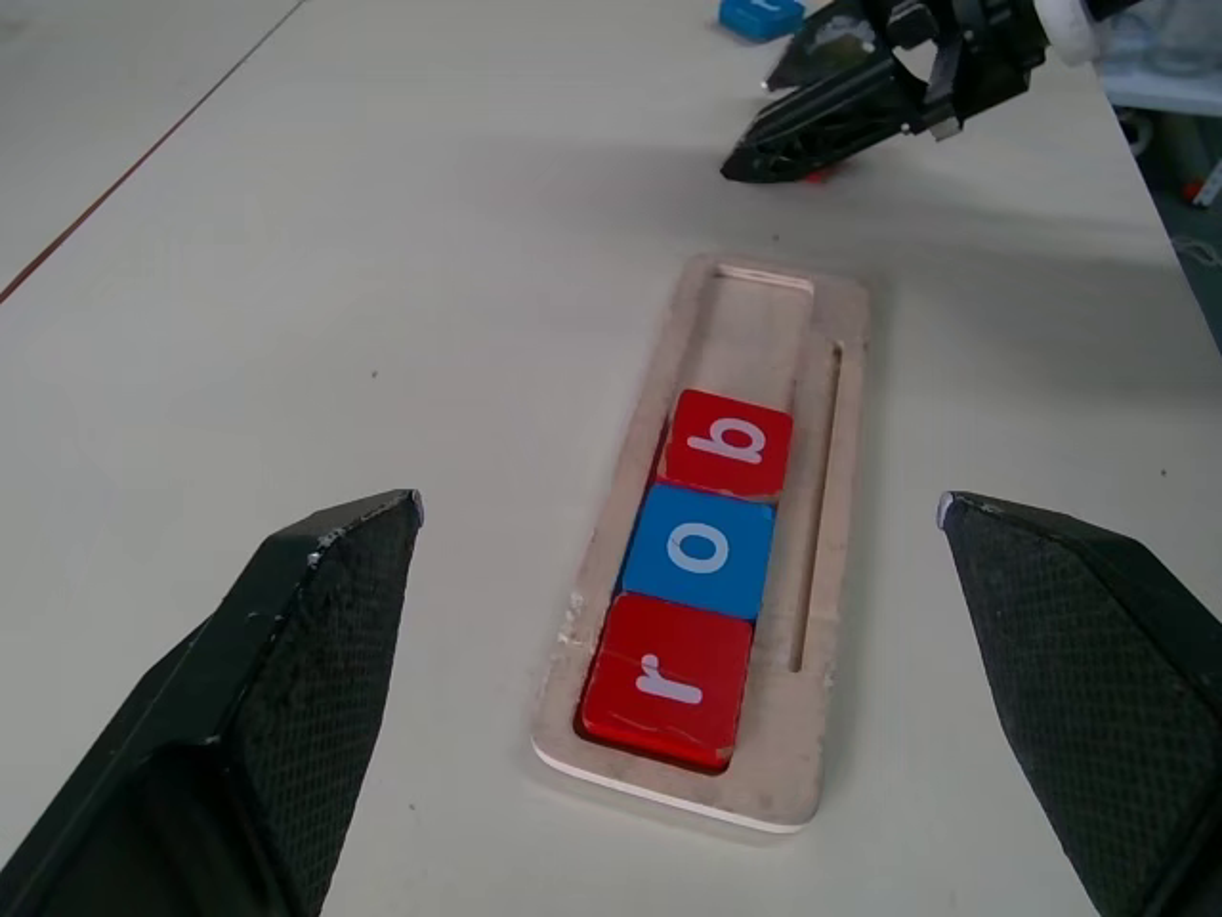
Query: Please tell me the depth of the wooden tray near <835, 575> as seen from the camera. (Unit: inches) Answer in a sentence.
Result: The wooden tray near <835, 575> lies at roughly 7.0 inches from the camera.
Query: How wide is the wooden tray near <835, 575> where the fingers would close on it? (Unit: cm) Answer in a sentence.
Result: The wooden tray near <835, 575> has a width of 5.9 centimetres.
